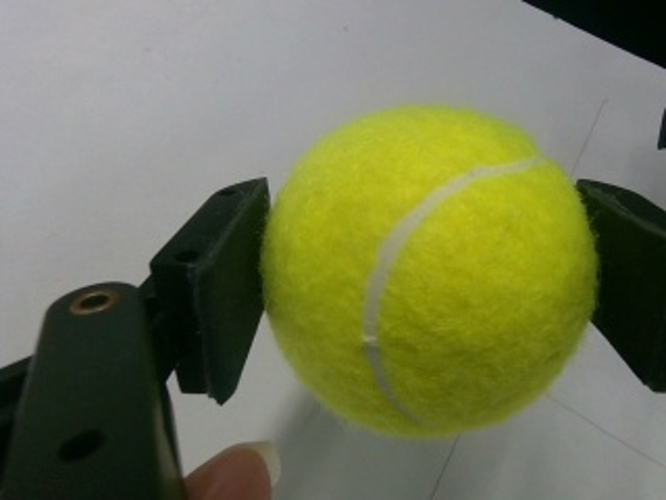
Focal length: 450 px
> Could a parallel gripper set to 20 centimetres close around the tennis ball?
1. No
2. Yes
2
